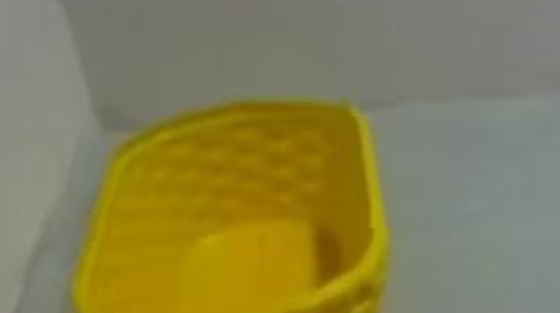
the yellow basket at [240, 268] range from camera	53.9 cm
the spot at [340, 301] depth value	35.1 cm
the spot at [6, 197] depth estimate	57.3 cm
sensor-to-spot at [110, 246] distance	46.0 cm
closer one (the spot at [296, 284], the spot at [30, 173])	The spot at [296, 284]
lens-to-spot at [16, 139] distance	60.2 cm
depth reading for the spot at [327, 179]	54.2 cm
